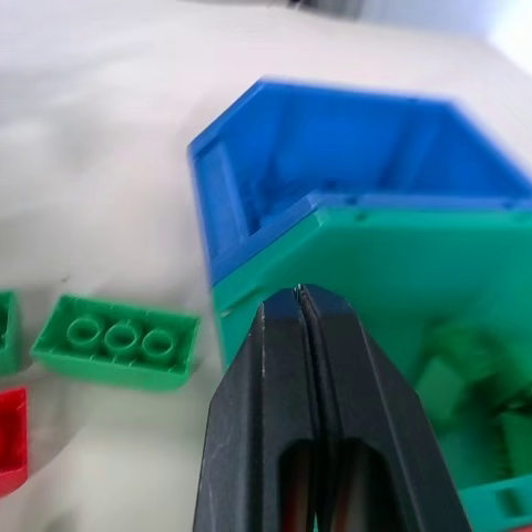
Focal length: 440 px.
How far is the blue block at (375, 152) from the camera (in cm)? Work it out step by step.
Actual span: about 17.8 cm
Edges: (197, 191), (476, 130)
Span in pixels = sqrt((476 - 197)^2 + (191 - 130)^2) = 286 px
Distance from the camera = focal length * actual span / span in pixels = 440 * 17.8 / 286 = 27.4 cm
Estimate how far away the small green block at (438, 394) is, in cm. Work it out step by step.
Actual span: about 2.2 cm
Edges: (417, 383), (460, 406)
Span in pixels = sqrt((460 - 417)^2 + (406 - 383)^2) = 49 px
Distance from the camera = focal length * actual span / span in pixels = 440 * 2.2 / 49 = 19.8 cm
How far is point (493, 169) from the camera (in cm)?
25.7
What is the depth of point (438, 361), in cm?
20.7
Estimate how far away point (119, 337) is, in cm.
18.2
